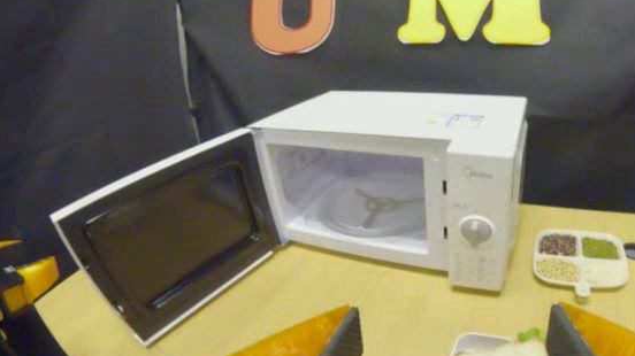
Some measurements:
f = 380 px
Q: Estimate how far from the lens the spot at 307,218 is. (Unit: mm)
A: 665
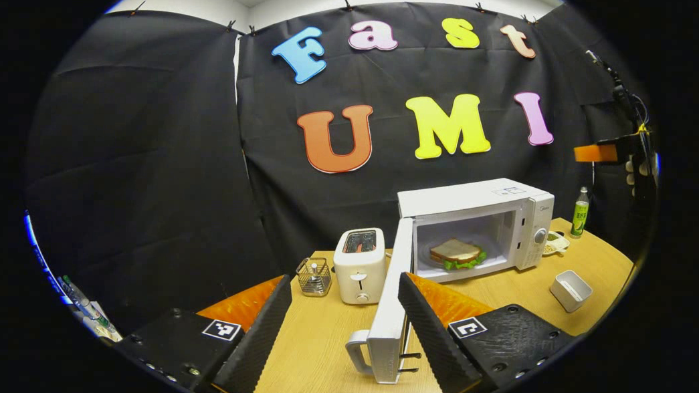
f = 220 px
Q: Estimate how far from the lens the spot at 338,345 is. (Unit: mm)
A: 337
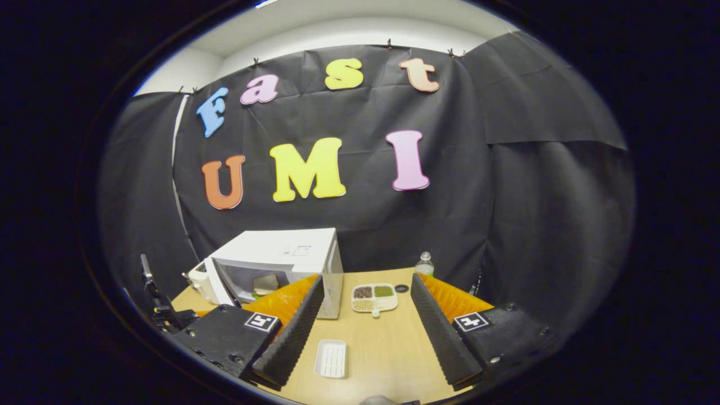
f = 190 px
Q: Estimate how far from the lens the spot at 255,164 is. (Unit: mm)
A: 761
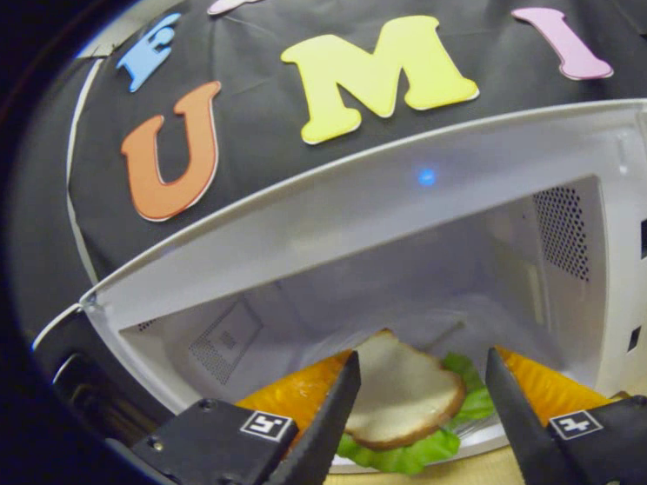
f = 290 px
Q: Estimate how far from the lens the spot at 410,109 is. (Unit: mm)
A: 449
